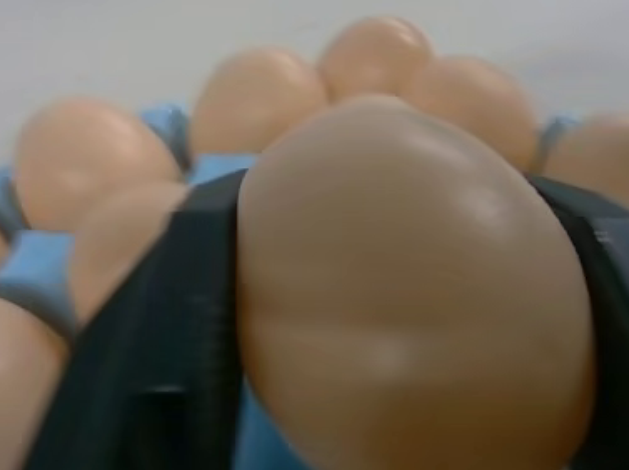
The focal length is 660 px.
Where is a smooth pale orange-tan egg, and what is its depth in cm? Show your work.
Position in the image: (92, 142)
Edge pixels: (15, 189), (147, 126)
Size in pixels = √((147 − 15)² + (189 − 126)²) = 146 px
True size ≈ 3.4 cm
Depth = focal length × true size / size in pixels = 660 × 3.4 / 146 = 15.4 cm
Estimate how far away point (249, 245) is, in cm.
7.4
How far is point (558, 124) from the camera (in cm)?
17.5
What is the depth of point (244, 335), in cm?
7.3
